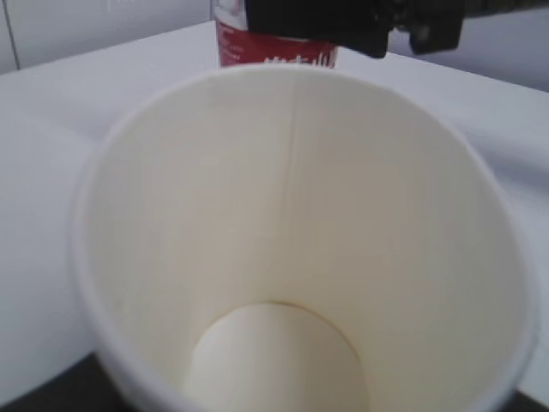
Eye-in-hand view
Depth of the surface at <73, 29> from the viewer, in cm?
41.7 centimeters.
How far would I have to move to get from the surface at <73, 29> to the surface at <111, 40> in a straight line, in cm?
4.0 centimeters.
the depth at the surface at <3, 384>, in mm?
144 millimeters.
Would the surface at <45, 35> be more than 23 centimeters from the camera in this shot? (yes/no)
Yes.
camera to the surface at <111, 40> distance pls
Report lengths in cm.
44.7 centimeters.
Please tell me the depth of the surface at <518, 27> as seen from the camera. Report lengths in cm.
49.0 centimeters.
